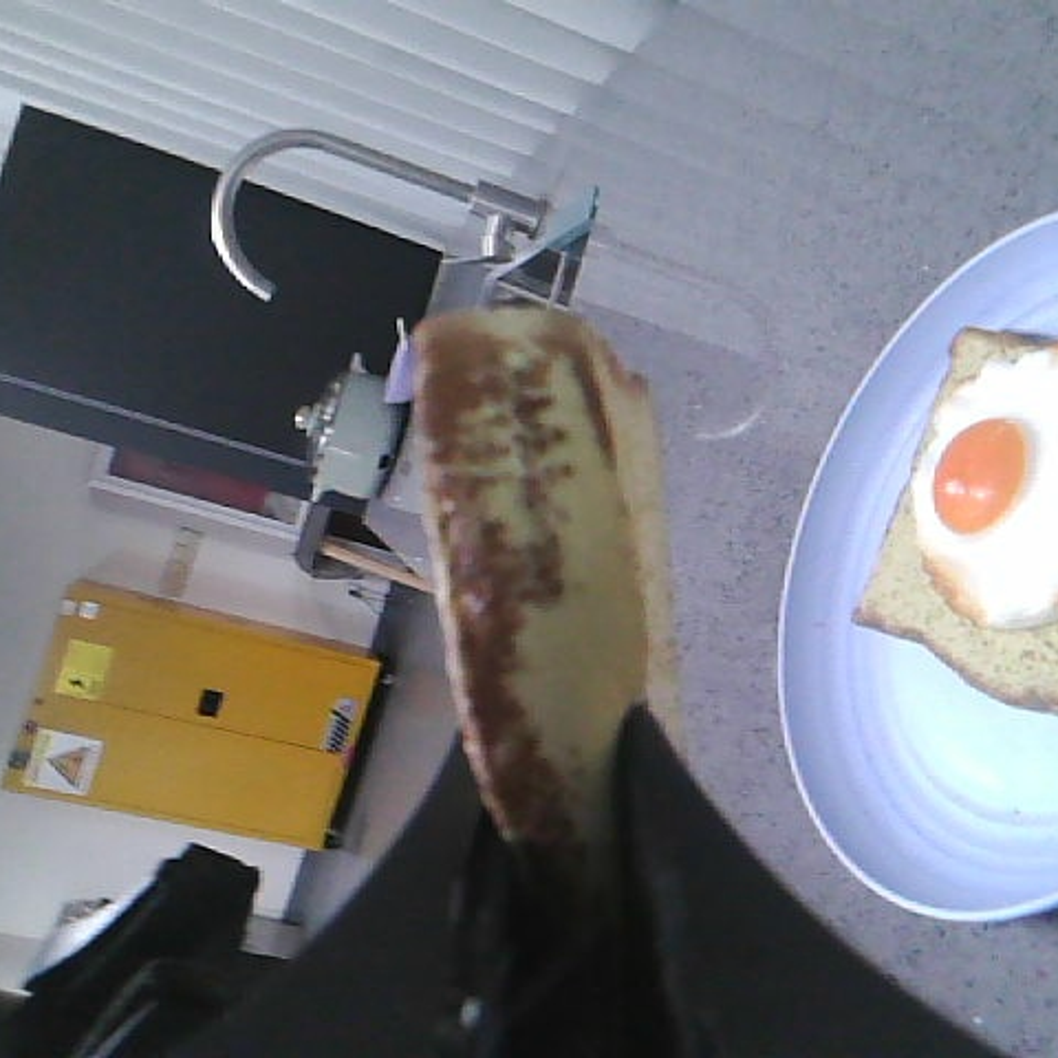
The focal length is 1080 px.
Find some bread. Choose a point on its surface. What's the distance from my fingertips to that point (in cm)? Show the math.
Where the fingertips would meet: at (567, 801), depth ≈ 11.7 cm
Bread: at (538, 446), depth ≈ 9.6 cm
Ahead = object depth − fingertip depth = 9.6 − 11.7 = -2.1 cm
Right of the fingertips ≈ -0.3 cm
Down from the fingertips ≈ -3.7 cm
Straight-line distance = √(ahead² + right² + down²) = √((-2.1)² + (-0.3)² + (-3.7)²) = 4.3 cm
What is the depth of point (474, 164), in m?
1.673
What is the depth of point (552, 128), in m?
1.445
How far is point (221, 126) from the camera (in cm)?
186.6
